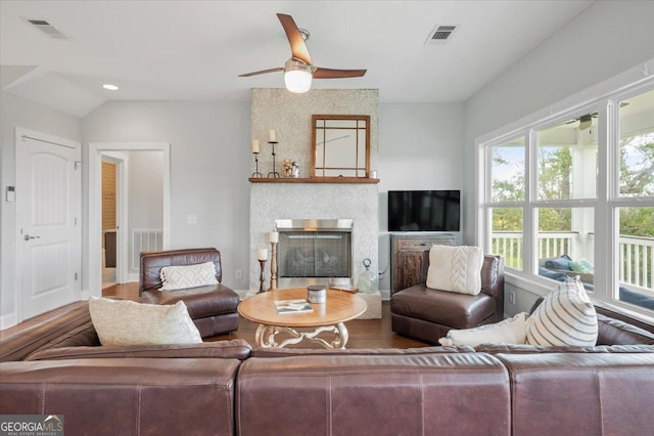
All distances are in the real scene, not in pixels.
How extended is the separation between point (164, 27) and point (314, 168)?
2.02 meters

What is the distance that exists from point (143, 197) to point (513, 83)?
5560 millimetres

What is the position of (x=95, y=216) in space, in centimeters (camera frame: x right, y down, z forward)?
(-316, -2, 432)

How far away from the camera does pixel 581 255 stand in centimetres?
262

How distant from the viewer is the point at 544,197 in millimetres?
3064

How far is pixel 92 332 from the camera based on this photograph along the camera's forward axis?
1.48 meters

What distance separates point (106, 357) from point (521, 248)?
12.2 ft

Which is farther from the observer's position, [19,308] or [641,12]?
[19,308]

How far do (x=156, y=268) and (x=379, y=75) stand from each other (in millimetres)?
3122

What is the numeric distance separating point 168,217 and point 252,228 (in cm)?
127

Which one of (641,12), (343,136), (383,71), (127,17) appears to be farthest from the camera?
(343,136)

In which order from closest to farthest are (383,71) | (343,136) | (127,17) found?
(127,17) < (383,71) < (343,136)

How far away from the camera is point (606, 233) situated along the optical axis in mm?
2248

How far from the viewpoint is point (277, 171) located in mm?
4023

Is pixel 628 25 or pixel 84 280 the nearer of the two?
pixel 628 25

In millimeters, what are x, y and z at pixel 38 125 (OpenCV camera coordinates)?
(-3367, -1079, 3693)

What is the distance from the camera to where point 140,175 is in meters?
5.41

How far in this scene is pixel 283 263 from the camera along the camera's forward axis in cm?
406

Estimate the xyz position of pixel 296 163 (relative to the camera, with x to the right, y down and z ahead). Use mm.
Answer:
(-373, -676, 3914)

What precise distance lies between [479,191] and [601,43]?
203cm

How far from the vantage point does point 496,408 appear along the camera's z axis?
87 centimetres

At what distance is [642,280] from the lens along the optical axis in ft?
6.88
